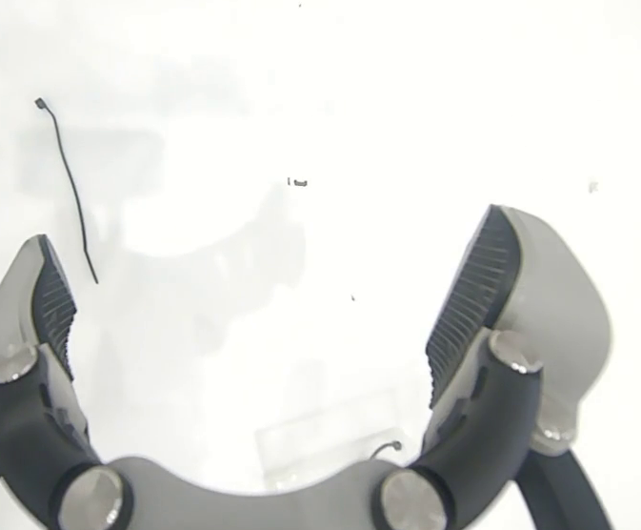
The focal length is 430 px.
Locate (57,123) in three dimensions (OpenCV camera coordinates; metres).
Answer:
(-0.135, -0.072, 0.191)

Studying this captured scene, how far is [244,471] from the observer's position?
0.862 ft

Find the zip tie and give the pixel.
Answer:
(71,181)

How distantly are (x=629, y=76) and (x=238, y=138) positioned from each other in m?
0.27

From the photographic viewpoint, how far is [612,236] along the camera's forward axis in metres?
0.33

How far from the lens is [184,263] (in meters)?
0.23

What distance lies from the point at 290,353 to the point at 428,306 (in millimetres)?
93

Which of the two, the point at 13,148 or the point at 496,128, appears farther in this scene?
the point at 496,128

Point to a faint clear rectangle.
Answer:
(327, 448)

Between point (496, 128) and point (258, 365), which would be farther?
point (496, 128)

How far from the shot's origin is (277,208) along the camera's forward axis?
0.24 metres

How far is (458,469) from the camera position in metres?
0.07

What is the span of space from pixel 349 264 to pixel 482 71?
0.490 ft

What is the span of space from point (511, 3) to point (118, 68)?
0.807 ft

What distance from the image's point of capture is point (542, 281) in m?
0.09

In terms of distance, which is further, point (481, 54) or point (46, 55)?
point (481, 54)

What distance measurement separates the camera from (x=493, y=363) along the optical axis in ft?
0.27

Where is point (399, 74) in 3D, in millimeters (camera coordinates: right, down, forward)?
(47, -116, 252)

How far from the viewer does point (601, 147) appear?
31.0 cm
